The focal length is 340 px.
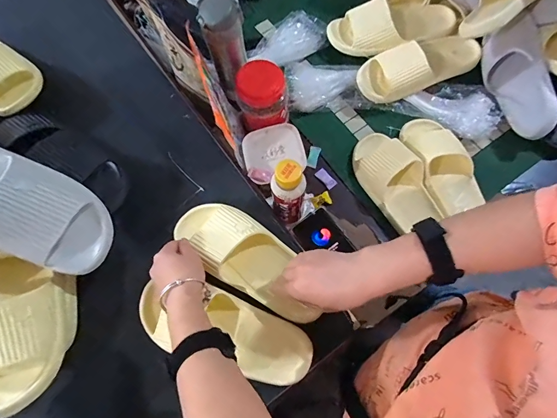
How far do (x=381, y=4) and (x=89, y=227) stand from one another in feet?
2.272

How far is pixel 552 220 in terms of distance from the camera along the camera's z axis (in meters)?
0.283

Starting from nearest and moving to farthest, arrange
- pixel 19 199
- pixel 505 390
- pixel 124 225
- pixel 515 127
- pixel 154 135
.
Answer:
pixel 505 390, pixel 19 199, pixel 124 225, pixel 154 135, pixel 515 127

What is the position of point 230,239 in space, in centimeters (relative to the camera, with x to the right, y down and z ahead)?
(-6.6, 4.2, 47.1)

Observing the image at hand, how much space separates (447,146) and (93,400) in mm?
707

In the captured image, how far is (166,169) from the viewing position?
56.9 centimetres

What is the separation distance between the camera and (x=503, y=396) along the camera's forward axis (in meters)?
0.240

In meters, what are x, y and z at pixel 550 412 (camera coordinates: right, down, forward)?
(0.164, 0.122, 0.198)

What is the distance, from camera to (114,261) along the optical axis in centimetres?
51.8

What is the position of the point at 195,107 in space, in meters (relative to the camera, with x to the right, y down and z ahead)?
(-0.156, -0.191, 0.638)

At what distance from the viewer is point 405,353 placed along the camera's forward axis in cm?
38.9

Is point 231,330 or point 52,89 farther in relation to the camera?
point 52,89

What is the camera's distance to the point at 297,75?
689 mm

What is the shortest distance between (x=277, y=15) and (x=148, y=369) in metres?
0.842

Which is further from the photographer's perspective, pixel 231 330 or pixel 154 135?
pixel 154 135

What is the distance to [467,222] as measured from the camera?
0.338 m

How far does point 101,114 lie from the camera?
626mm

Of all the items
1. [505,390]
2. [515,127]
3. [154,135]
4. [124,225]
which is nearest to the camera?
[505,390]

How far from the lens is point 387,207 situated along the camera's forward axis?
0.616 meters

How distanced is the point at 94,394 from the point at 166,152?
14.74 inches

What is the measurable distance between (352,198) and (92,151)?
45.5 centimetres

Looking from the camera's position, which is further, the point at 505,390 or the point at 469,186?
the point at 469,186

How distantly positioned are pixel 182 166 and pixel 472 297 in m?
0.473
